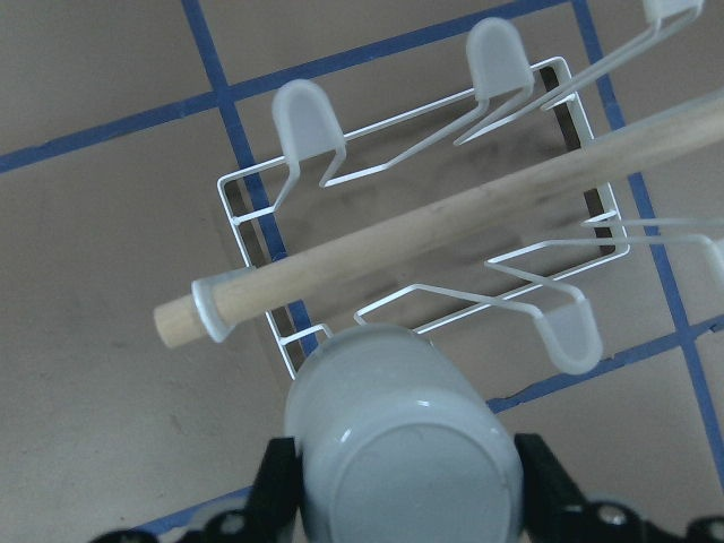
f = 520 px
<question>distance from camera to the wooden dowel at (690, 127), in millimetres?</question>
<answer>162 mm</answer>
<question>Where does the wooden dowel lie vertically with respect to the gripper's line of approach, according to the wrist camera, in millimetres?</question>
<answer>up by 103 mm</answer>
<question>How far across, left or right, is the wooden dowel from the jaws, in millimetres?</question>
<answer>right by 90 mm</answer>
